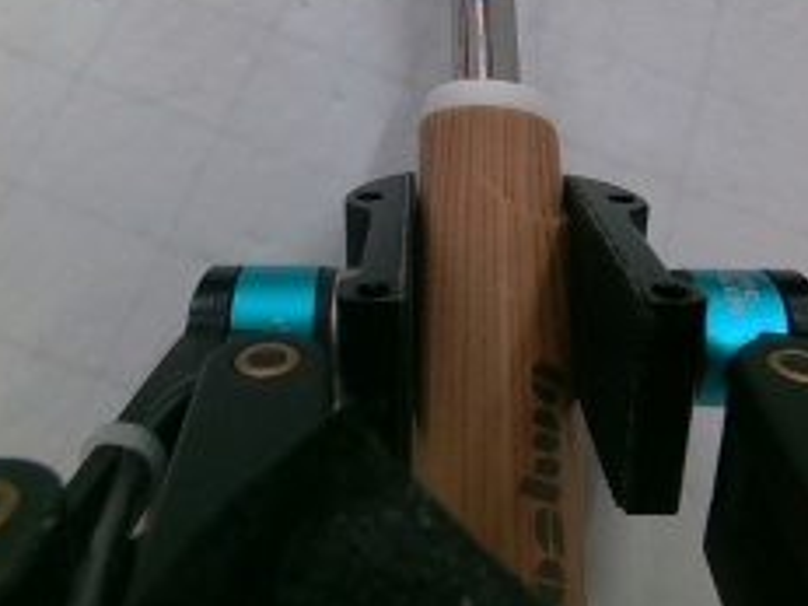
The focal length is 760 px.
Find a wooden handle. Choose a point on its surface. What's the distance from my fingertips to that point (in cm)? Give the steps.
Where the fingertips would meet: at (481, 254), depth ≈ 11.4 cm
Wooden handle: at (494, 439), depth ≈ 7.7 cm
Forward = object depth - fingertip depth = 7.7 - 11.4 = -3.7 cm
Right of the fingertips ≈ -0.2 cm
Down from the fingertips ≈ 1.7 cm
Straight-line distance = sqrt(forward^2 + right^2 + down^2) = sqrt((-3.7)^2 + (-0.2)^2 + 1.7^2) = 4.1 cm
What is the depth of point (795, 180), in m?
0.13
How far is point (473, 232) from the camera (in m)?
0.09
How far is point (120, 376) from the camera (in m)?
0.10
